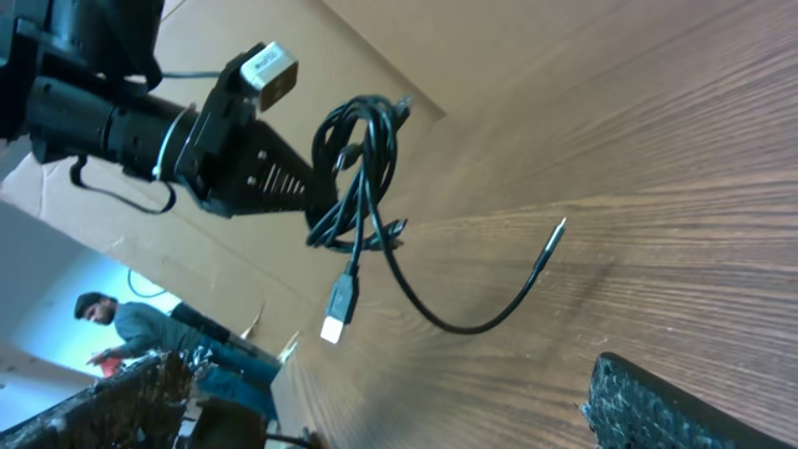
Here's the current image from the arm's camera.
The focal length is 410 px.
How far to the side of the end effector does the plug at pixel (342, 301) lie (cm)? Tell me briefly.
Just about 3.2 cm left.
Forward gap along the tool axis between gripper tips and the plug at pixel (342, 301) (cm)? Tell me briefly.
Approximately 12.4 cm.
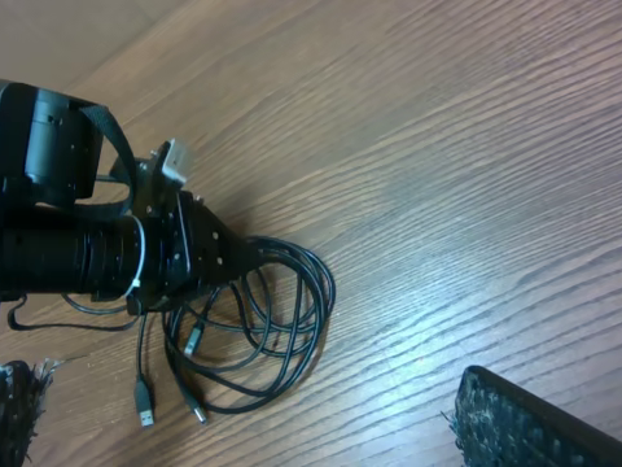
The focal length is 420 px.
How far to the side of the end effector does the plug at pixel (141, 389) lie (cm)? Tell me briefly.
Just about 11.5 cm left.
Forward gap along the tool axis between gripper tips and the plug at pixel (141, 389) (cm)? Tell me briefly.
Approximately 24.6 cm.
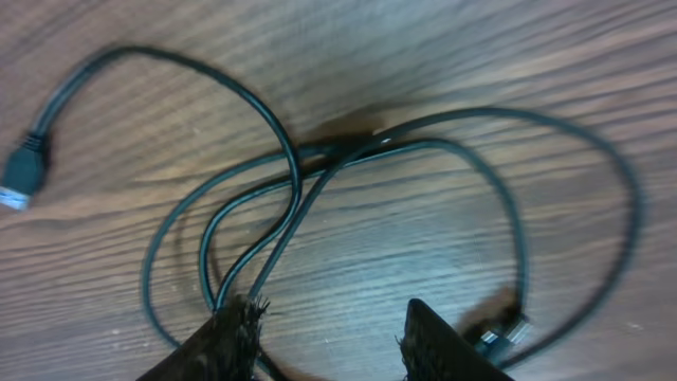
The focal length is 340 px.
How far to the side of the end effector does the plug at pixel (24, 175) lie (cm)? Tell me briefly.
Just about 16.3 cm left.
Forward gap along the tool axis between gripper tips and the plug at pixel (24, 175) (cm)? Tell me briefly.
Approximately 9.1 cm.
